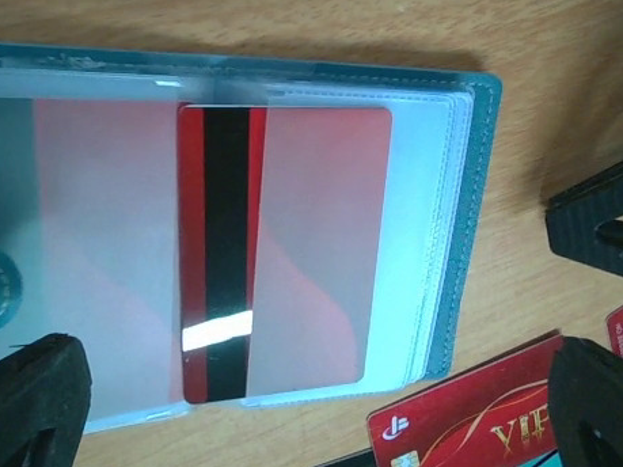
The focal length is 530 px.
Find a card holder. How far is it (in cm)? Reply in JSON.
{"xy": [42, 151], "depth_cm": 11.9}
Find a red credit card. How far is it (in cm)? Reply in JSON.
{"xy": [477, 425], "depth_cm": 20.5}
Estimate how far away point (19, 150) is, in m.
0.118
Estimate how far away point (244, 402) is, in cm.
15.4
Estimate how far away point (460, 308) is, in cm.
18.7
